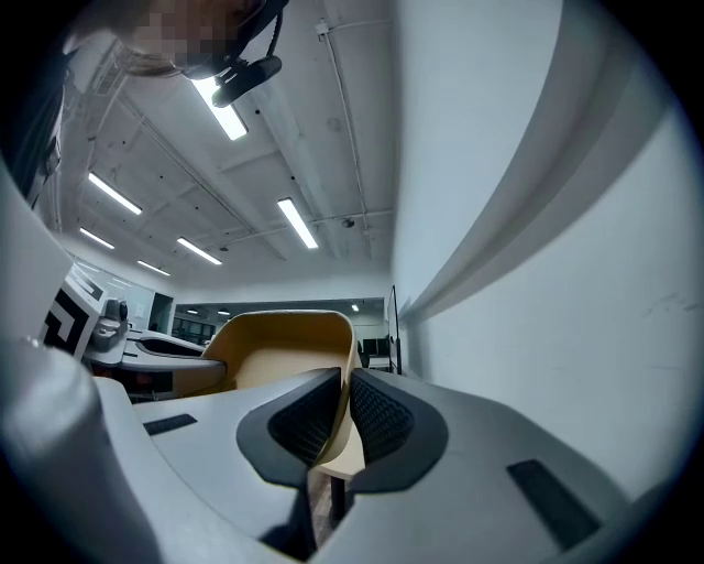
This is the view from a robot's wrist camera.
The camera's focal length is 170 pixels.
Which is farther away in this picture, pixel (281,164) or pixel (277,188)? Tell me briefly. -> For pixel (281,164) versus pixel (277,188), the deeper object is pixel (277,188).
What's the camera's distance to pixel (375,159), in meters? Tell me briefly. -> Pixel (375,159) appears at a camera distance of 1.79m.
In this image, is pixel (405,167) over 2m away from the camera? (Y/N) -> N
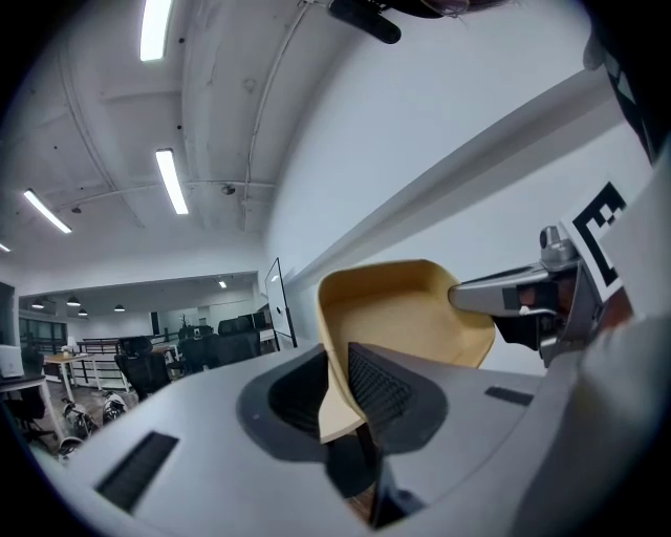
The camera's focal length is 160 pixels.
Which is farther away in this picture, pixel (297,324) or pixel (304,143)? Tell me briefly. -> For pixel (297,324) versus pixel (304,143), the deeper object is pixel (297,324).
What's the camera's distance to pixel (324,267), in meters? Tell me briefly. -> Pixel (324,267) appears at a camera distance of 1.52m.
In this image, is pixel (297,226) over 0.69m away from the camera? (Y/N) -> Y
